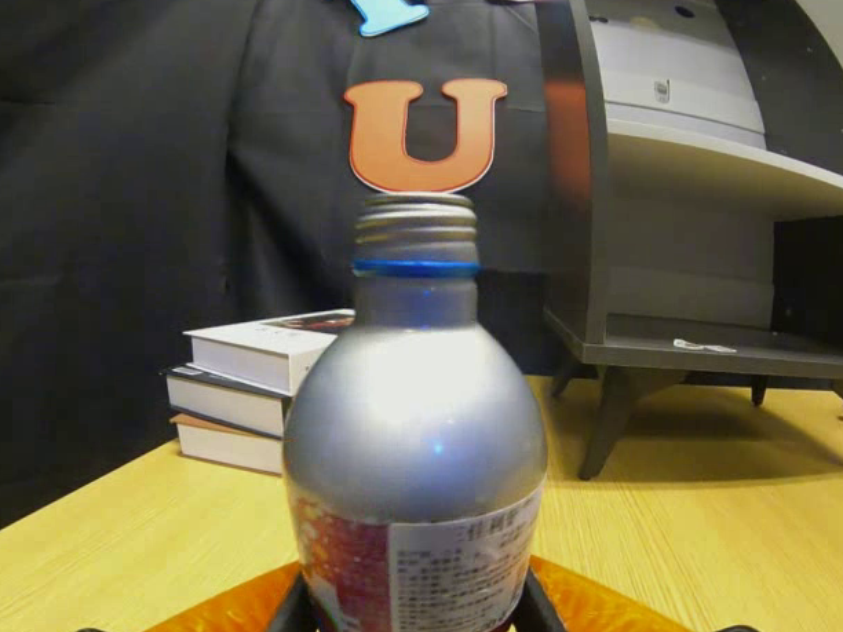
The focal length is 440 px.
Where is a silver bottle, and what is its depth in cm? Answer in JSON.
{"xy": [416, 460], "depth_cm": 7.6}
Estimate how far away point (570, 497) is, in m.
0.32
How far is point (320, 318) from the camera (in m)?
0.49
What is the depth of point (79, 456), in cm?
56.2
